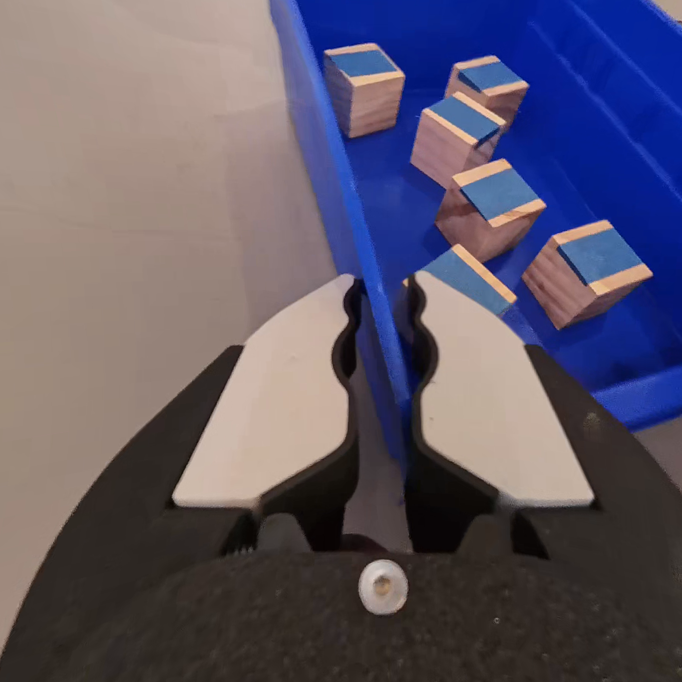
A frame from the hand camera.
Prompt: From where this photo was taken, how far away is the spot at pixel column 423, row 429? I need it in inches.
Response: 2.9 inches

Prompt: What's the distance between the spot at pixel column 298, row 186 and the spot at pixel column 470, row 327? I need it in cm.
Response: 19.2 centimeters

